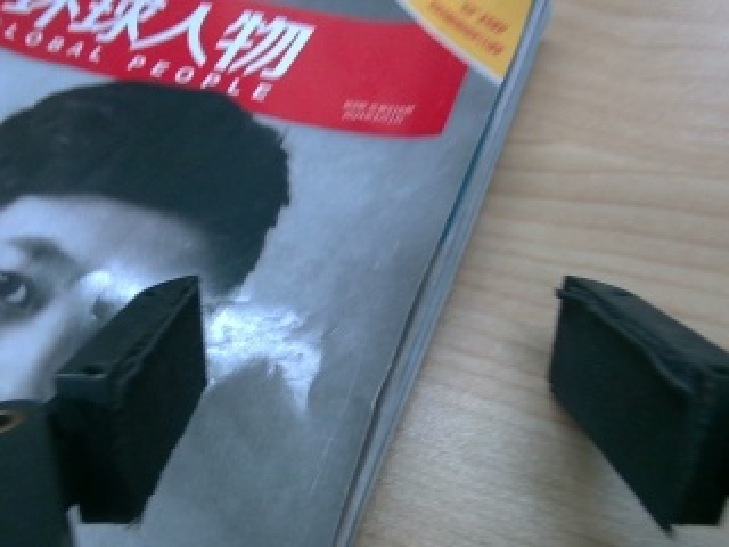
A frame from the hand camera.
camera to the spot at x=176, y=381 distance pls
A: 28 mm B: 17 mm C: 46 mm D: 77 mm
D
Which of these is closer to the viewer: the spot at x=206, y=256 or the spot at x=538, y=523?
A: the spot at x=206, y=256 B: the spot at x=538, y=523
B
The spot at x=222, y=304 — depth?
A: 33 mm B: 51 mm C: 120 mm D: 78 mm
C
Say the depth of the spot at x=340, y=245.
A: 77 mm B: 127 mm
B
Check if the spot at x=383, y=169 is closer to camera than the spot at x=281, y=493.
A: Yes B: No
B
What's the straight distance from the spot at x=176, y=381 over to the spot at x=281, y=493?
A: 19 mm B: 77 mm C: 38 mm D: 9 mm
C
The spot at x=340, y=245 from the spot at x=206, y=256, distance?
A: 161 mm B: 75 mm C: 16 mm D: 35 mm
D
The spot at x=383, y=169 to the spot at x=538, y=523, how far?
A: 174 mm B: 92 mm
B
